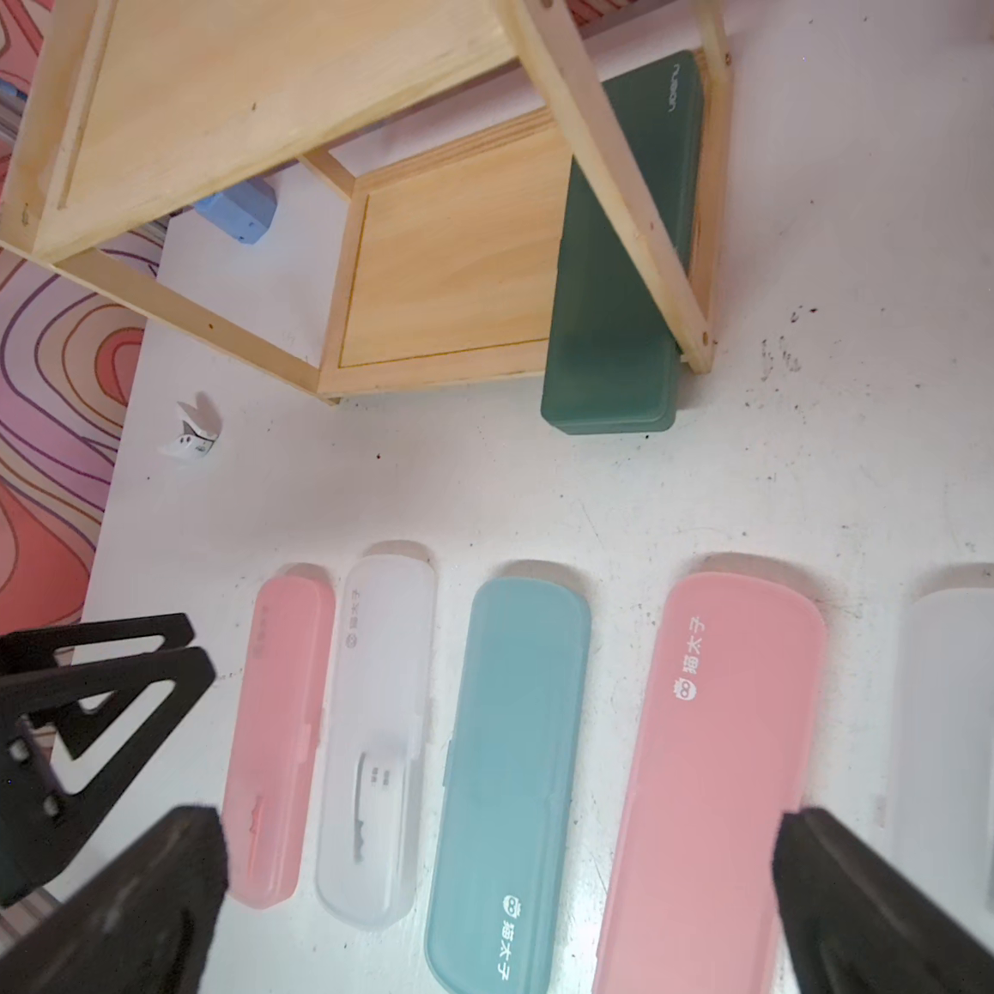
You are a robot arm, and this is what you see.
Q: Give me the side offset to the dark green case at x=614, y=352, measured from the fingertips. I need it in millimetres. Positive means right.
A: +53
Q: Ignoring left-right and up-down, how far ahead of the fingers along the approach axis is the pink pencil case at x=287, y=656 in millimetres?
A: 287
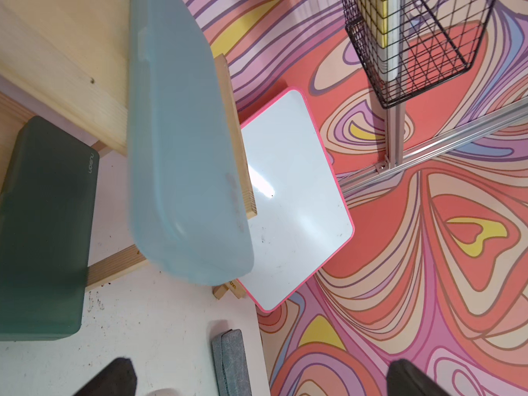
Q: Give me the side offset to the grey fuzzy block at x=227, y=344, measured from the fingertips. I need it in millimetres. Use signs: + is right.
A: -62
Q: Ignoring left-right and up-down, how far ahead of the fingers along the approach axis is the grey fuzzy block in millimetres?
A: 250
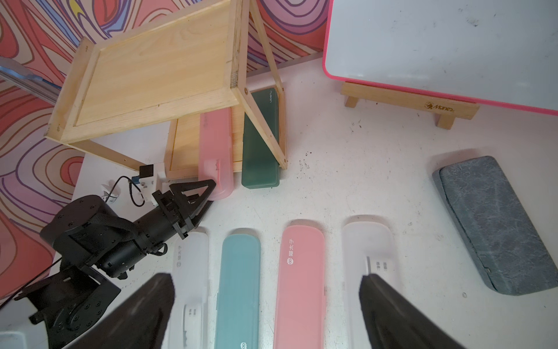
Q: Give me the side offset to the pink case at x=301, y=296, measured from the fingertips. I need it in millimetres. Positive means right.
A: +49
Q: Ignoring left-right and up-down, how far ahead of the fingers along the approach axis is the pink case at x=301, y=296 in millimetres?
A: 137
